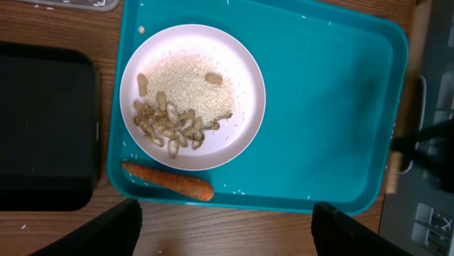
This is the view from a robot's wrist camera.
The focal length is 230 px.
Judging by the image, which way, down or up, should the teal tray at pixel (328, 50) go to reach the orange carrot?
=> Down
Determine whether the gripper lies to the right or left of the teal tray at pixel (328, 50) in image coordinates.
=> Left
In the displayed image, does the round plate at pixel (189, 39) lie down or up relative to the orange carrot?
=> Up
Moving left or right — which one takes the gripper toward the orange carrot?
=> Left
